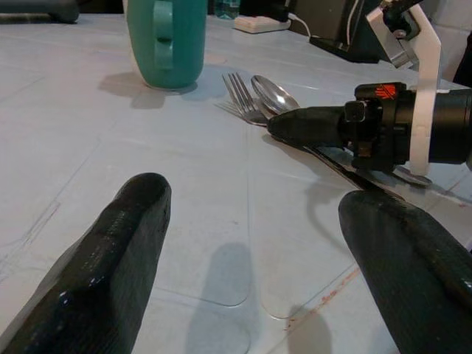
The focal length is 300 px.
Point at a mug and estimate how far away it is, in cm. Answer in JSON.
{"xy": [166, 29], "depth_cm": 25.2}
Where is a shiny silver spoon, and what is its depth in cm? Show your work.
Pixel: (276, 99)
Endpoints: (265, 105), (280, 87)
Apparent size = sqrt((280 - 265)^2 + (105 - 87)^2) = 23 px
Physical size ≈ 2.2 cm
Depth = focal length * physical size / apparent size = 300 * 2.2 / 23 = 28.7 cm
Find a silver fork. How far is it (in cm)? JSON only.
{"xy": [241, 99], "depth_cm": 30.8}
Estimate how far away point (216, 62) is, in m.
0.422
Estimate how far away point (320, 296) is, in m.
0.138
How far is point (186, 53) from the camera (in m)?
0.284
